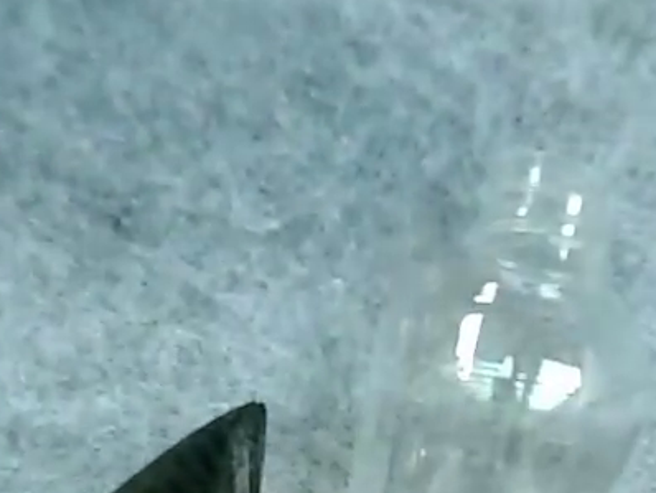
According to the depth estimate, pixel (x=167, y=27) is 11.3 cm from the camera.
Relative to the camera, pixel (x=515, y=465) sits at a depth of 13.2 cm.
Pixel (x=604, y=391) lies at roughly 12.7 cm from the camera.
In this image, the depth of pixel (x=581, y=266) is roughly 12.2 cm.
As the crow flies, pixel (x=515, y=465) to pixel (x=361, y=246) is 4.9 cm.
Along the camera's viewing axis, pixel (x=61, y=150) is 12.2 cm out.
